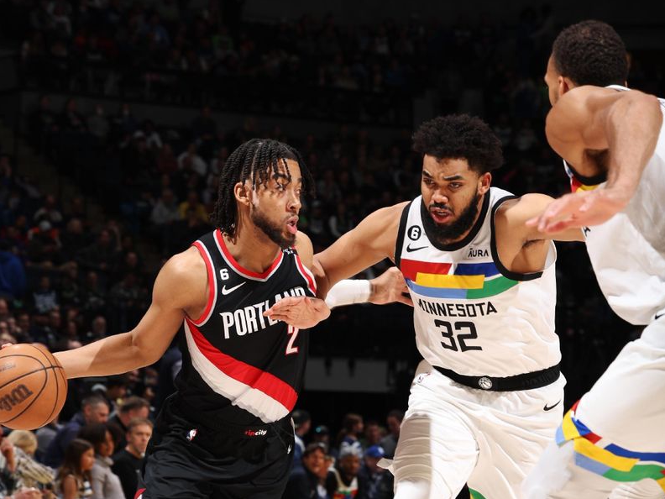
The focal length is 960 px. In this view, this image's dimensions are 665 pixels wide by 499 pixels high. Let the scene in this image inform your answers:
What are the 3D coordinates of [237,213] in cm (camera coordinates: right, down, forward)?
(-47, -17, 468)

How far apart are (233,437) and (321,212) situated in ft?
35.4

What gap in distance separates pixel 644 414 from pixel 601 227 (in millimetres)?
684

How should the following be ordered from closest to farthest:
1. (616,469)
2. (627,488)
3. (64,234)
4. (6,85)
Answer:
(616,469), (627,488), (64,234), (6,85)

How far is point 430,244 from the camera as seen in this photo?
4491mm

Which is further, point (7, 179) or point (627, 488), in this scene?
point (7, 179)

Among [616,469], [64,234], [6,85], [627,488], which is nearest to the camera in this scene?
[616,469]

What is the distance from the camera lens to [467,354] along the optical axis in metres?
4.47

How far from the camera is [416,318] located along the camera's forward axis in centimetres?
470

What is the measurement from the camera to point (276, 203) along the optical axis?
453 centimetres

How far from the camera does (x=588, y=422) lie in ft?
11.1

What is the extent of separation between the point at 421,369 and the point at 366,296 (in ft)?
1.74

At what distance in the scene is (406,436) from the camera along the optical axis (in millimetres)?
4492

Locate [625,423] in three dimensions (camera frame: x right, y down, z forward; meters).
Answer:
(1.01, 0.60, 3.29)

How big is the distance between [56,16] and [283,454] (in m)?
14.0

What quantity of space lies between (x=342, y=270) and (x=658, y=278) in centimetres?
190

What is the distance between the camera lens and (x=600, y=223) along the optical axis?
121 inches

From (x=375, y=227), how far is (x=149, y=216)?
1061cm

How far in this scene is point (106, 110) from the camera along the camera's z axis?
55.0 feet

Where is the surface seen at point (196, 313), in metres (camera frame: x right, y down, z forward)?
(-0.63, 0.30, 4.45)

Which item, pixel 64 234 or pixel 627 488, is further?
pixel 64 234

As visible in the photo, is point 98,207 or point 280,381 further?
point 98,207

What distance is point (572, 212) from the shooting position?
10.1ft
